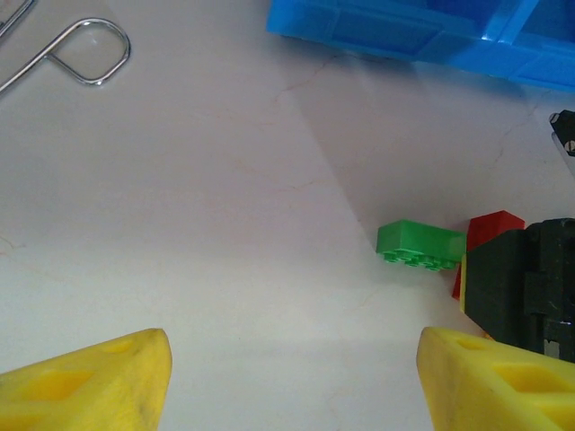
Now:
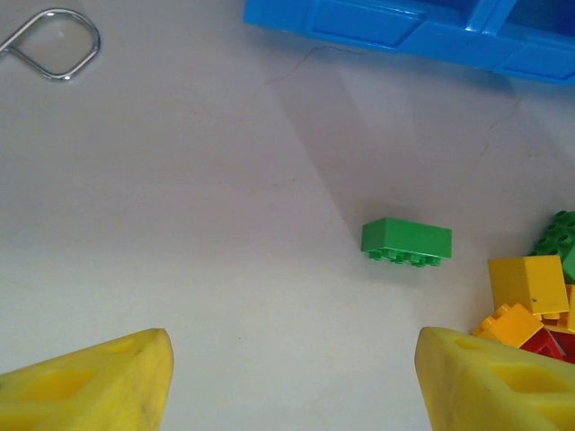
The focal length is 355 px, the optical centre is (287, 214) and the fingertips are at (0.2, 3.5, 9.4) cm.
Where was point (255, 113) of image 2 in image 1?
[275, 118]
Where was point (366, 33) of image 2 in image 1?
[385, 41]
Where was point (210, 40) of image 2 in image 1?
[234, 48]
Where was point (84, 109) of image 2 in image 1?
[114, 113]
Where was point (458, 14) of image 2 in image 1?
[475, 24]
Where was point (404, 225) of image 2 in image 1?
[419, 228]
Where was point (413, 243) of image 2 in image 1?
[428, 245]
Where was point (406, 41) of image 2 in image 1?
[424, 49]
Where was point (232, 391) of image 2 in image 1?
[245, 389]
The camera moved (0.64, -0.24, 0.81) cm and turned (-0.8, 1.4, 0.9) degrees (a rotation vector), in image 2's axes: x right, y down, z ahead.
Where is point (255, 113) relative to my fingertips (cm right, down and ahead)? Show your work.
Match in image 1: (275, 118)
Lens distortion: small
With the camera's turn undone = (275, 118) rotated by (0.8, -1.4, -0.9) degrees = (265, 113)
Parallax in x = 265 - 255 = 10 px
Pixels from centre = 265 - 287 = -22 px
Depth = (focal length * move right - pixels from centre * move ahead) / parallax = (355 * 0.64 - (-22) * 0.81) / 10 = (227.2 - (-17.82)) / 10 = 245.02 / 10 = 24.5 cm
Right of the camera = (x - centre x) * depth / focal length = (255 - 287) * 24.5 / 355 = -2.2 cm
Down from the camera = (y - centre y) * depth / focal length = (113 - 214) * 24.5 / 355 = -7.0 cm
From the fingertips = (right, down, depth) - fingertips = (-2.2, -7.0, 24.5) - (0.2, 3.5, 9.4) = (-2.4, -10.5, 15.1) cm
If I closed now, would that point be between the fingertips? no
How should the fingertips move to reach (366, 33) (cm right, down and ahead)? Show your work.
Match in image 1: (385, 41)
Lens distortion: small
With the camera's turn undone = (385, 41) rotated by (0.8, -1.4, -0.9) degrees = (374, 34)
Parallax in x = 374 - 366 = 8 px, too small to triangulate
Depth by eye ≈ 23.4 cm
Right of the camera ≈ 5.2 cm
Down from the camera ≈ -12.1 cm
From the fingertips = (right, down, depth) - fingertips = (5.2, -12.1, 23.4) - (0.2, 3.5, 9.4) = (5.0, -15.6, 14.0) cm
If I closed now, would that point be between the fingertips? no
